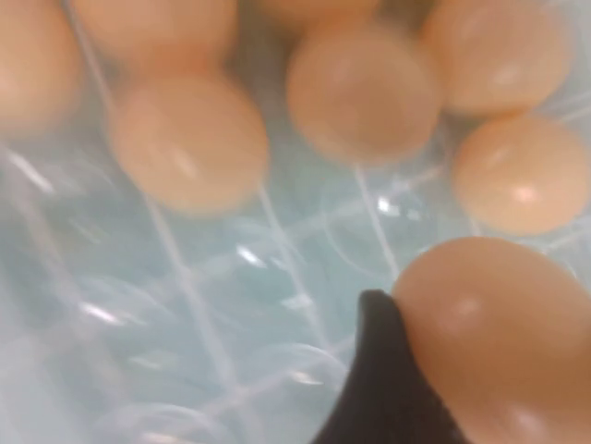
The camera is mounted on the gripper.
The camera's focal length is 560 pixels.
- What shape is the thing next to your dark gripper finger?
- It is a rounded oval.
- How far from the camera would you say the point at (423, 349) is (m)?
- Maybe 0.112 m.
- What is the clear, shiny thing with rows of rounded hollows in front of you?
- A plastic egg tray
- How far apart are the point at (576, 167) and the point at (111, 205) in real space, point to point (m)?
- ~0.168 m
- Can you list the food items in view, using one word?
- Eggs
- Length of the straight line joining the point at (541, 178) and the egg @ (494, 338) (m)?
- Just about 0.107 m.
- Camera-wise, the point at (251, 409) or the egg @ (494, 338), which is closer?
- The egg @ (494, 338) is the nearer one.
